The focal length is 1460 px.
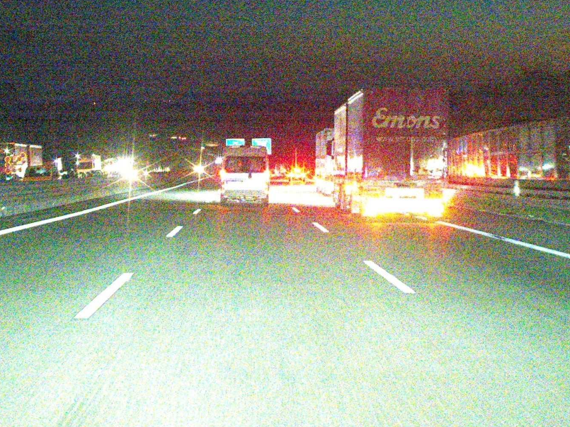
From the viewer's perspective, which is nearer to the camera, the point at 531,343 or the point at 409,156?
the point at 531,343

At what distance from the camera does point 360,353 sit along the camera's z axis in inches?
487

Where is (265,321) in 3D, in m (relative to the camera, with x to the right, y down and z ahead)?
(-0.20, 1.10, 14.87)

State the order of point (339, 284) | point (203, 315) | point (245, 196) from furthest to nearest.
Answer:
point (245, 196)
point (339, 284)
point (203, 315)

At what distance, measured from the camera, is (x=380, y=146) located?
4215cm

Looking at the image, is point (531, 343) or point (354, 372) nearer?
point (354, 372)

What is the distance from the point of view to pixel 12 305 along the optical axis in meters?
16.2

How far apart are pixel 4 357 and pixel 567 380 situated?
4.44m

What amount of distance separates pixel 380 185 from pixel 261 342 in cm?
2985

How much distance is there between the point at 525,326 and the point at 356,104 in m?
38.5

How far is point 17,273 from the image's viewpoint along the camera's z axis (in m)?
20.9

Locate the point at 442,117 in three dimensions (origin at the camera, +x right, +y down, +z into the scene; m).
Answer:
(4.54, -2.76, 42.13)

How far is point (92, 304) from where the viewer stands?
16.5 m

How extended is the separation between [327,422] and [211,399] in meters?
1.21

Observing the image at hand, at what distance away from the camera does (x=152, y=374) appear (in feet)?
36.1

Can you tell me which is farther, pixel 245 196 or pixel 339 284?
pixel 245 196

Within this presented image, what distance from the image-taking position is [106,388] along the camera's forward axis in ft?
33.7

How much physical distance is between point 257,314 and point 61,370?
4.76m

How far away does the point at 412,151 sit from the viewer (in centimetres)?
4218

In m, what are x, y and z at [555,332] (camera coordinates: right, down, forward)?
(2.61, 1.14, 14.10)

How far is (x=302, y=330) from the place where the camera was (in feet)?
46.2

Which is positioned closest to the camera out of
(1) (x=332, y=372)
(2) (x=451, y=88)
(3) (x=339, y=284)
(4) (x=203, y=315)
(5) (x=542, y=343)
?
(1) (x=332, y=372)

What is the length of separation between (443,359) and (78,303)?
5670 millimetres
